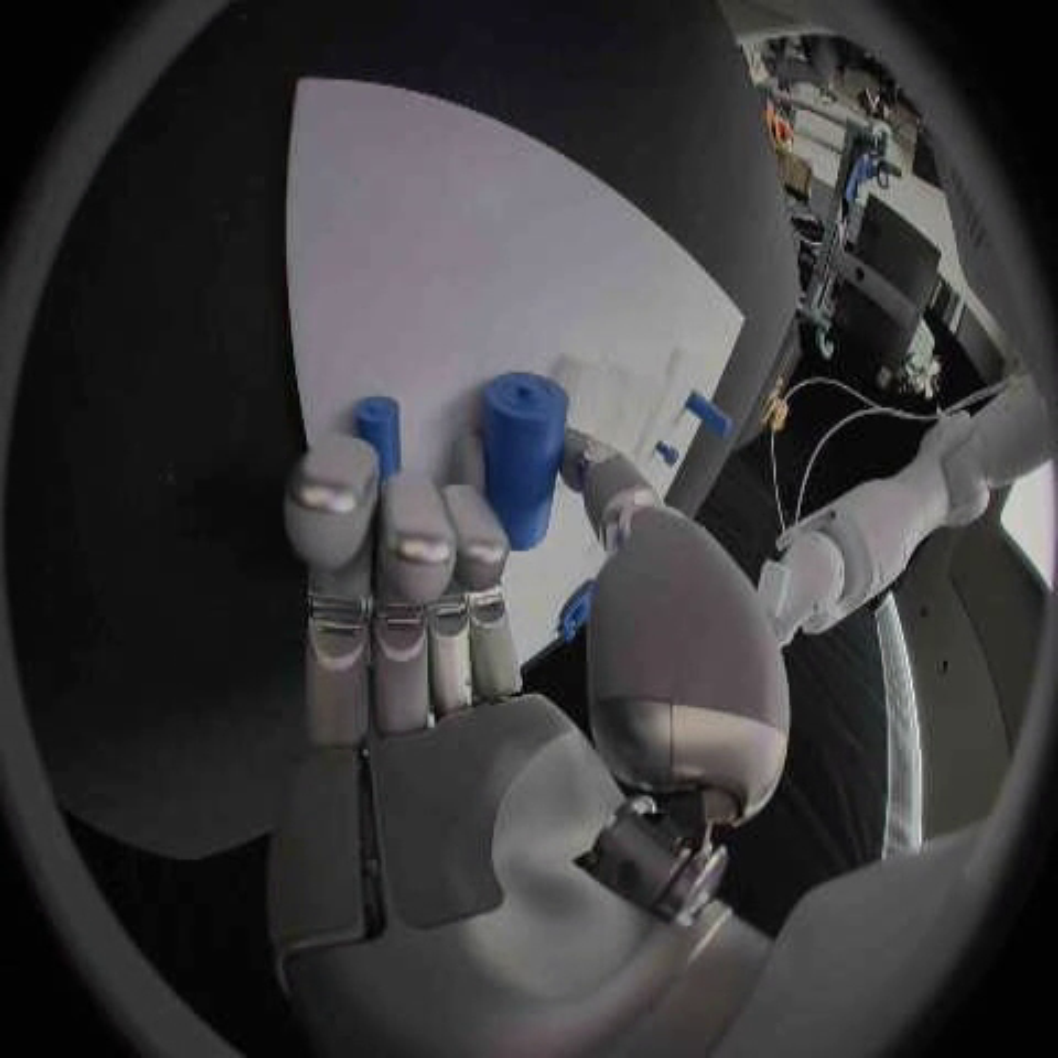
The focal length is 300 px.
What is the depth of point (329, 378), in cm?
7.5
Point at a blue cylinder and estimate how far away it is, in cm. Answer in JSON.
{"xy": [523, 417], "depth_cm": 10.2}
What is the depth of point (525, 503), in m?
0.128
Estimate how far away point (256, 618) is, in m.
0.099
